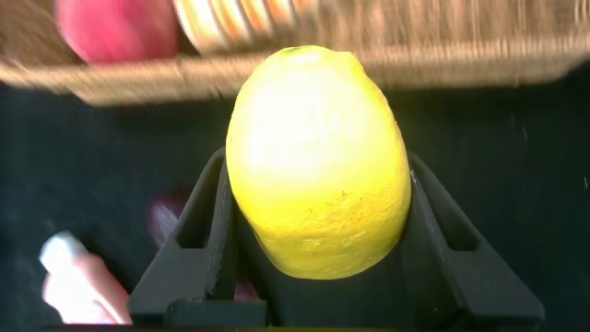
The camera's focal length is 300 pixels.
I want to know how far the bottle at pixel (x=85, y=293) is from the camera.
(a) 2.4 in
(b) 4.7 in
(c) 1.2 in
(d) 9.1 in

(d)

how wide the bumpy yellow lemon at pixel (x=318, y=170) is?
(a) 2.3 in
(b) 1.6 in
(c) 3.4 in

(a)

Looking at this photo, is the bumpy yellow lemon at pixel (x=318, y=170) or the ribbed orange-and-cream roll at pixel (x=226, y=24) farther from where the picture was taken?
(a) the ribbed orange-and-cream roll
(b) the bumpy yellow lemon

(a)

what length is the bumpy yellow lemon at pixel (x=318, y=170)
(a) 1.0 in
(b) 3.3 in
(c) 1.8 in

(b)

